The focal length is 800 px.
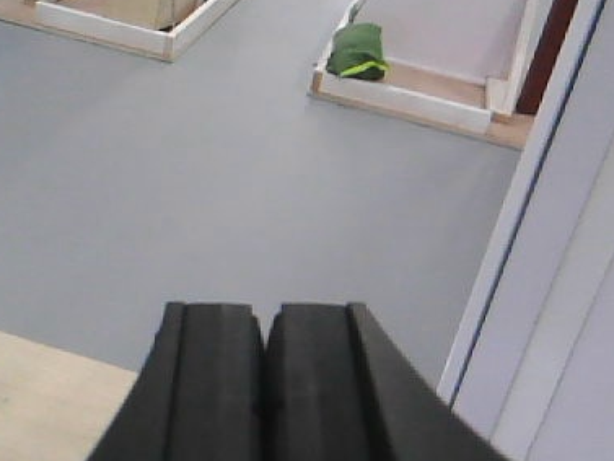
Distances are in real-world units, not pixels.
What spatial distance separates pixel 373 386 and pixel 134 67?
2.612 metres

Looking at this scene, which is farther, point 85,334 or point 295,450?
point 85,334

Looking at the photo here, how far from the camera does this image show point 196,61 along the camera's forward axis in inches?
108.01

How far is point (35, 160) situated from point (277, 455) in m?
2.010

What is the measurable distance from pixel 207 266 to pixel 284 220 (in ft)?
0.961

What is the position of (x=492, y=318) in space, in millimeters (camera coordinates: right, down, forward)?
(123, 58, 558)

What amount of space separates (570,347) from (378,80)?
7.304ft

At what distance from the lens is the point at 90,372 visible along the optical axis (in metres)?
1.403

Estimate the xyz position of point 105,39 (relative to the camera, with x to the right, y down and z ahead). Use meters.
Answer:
(-0.695, -0.655, 2.704)

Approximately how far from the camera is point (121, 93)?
239.2 cm

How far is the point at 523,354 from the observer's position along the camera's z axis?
574mm

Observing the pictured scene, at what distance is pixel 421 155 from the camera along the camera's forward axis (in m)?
2.440

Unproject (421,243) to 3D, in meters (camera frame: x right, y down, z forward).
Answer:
(0.280, 0.030, 2.026)

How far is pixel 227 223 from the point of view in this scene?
6.232 feet

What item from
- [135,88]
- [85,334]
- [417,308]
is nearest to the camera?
[85,334]

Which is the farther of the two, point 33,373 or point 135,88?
point 135,88

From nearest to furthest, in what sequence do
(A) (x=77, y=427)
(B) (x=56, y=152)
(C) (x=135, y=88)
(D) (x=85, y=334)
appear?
(A) (x=77, y=427) < (D) (x=85, y=334) < (B) (x=56, y=152) < (C) (x=135, y=88)

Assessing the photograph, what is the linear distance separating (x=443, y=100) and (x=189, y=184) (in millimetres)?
1028

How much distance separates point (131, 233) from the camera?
1.786m

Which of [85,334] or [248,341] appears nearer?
[248,341]

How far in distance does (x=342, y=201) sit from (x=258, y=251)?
36.9 centimetres

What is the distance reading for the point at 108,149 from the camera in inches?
82.18

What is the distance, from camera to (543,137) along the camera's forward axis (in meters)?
0.520
